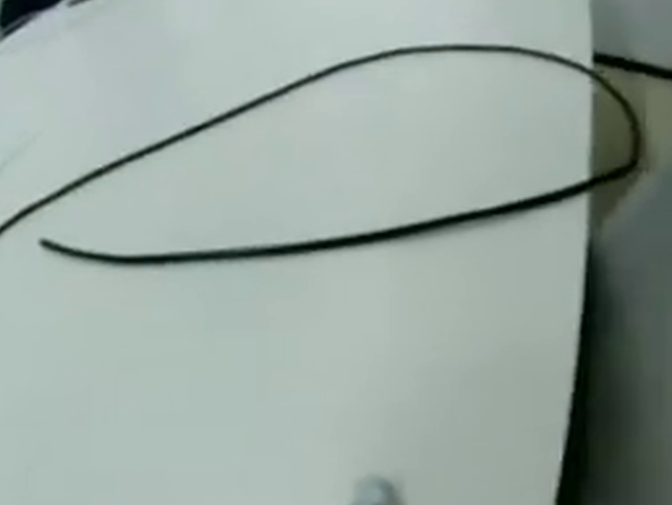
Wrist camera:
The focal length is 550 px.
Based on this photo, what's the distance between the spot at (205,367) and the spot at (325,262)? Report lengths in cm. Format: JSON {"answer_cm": 9.2}
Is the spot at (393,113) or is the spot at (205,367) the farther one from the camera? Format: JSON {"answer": "spot at (393,113)"}
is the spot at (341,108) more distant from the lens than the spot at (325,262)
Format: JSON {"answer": true}
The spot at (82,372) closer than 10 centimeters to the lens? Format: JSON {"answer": false}
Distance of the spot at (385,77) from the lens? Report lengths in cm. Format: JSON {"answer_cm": 49.0}
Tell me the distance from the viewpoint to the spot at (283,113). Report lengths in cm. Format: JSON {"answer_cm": 46.3}
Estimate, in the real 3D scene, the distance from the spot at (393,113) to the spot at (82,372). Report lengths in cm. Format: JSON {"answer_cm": 29.8}
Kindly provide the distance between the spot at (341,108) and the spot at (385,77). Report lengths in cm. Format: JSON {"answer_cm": 6.7}
